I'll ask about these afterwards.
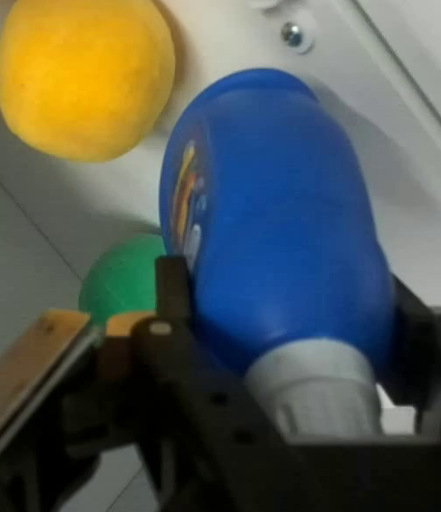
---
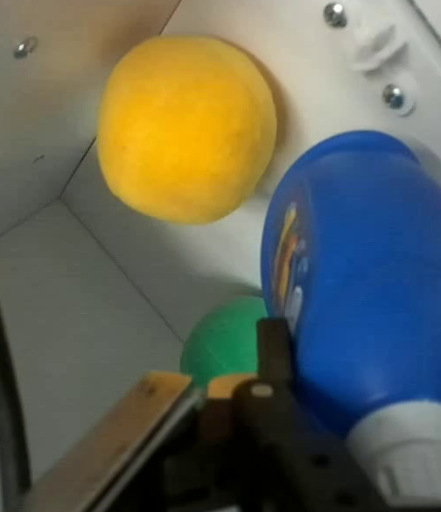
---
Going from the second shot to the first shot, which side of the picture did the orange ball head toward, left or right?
left
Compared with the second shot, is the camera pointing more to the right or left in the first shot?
right
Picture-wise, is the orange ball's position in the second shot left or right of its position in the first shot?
right
